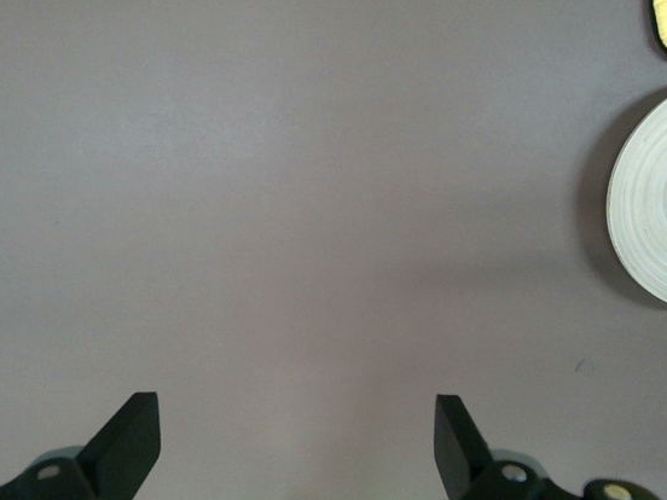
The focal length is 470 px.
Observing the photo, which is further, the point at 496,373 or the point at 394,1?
the point at 496,373

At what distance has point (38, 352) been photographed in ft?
2.224

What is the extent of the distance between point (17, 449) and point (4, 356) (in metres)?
0.152

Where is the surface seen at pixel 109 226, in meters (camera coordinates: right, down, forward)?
(-0.310, -0.033, 0.639)

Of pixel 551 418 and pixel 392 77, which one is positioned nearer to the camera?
pixel 392 77

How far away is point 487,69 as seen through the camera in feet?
1.936

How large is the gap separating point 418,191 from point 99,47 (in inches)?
17.90

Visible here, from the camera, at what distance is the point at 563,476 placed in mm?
696

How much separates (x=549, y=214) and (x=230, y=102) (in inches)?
17.54

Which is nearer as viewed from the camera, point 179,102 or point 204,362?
point 179,102

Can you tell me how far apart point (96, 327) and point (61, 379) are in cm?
10.3

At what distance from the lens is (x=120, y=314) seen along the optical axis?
664 millimetres

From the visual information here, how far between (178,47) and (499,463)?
2.033ft

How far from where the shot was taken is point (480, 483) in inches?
4.16

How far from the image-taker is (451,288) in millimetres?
645

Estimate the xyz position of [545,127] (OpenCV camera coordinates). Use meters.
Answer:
(0.273, -0.158, 0.602)

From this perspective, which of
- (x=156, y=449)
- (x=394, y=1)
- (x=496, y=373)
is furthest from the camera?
(x=496, y=373)

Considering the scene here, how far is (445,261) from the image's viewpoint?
0.638m

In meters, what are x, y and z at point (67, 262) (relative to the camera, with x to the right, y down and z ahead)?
(-0.376, 0.018, 0.651)

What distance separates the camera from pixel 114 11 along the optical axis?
585mm

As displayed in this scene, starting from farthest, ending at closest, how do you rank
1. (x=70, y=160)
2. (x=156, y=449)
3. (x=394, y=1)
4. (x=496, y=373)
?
1. (x=496, y=373)
2. (x=70, y=160)
3. (x=394, y=1)
4. (x=156, y=449)

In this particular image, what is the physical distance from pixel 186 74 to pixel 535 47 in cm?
44.4

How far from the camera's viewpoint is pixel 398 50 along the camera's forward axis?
588 millimetres
